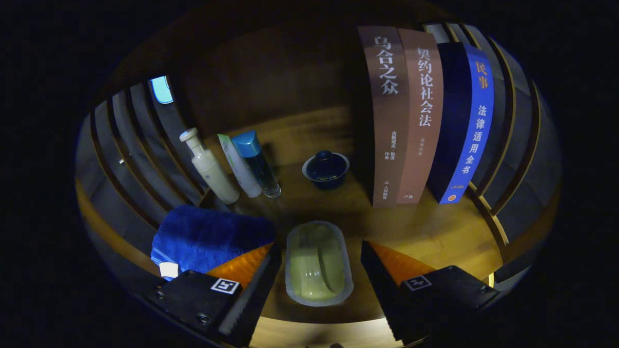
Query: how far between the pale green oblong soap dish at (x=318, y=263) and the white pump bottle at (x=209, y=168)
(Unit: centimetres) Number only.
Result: 24.1
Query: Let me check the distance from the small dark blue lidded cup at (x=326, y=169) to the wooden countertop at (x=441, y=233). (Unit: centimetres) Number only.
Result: 20.4
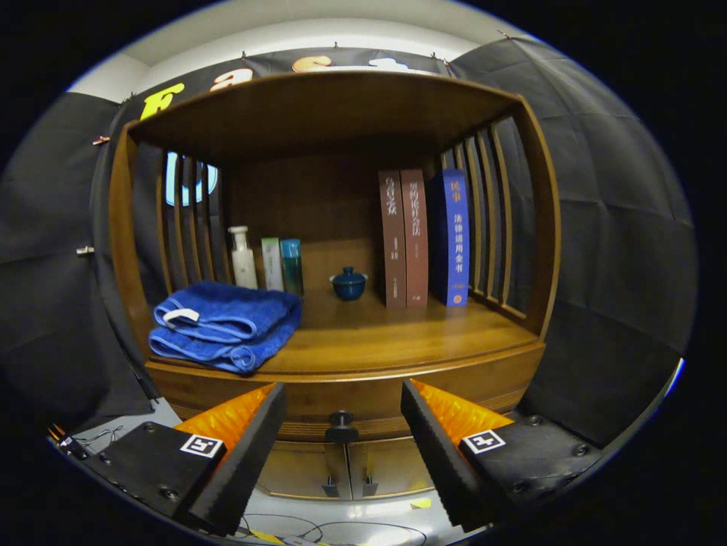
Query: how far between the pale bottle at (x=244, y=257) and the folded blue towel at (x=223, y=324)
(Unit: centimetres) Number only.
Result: 22.2
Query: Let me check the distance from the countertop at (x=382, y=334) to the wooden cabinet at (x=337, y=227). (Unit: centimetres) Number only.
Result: 32.2
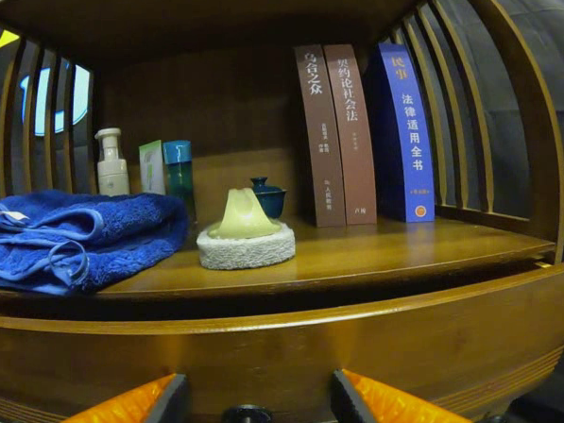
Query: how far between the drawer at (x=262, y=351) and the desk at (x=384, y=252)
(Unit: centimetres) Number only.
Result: 13.5
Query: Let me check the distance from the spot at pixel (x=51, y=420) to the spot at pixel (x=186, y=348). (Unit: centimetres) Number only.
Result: 13.5
